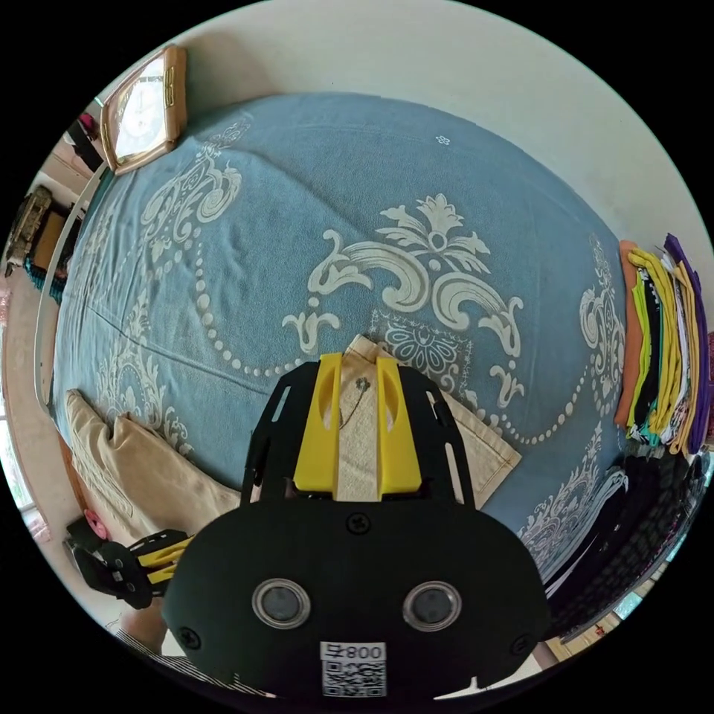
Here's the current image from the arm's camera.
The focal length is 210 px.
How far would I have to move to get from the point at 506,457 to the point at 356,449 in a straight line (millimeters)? 208
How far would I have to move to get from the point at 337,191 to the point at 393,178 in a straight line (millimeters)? 80
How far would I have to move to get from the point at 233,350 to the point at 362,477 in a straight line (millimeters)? 215
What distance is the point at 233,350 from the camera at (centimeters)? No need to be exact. 22
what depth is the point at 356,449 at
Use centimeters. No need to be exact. 23
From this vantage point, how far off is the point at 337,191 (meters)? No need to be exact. 0.22
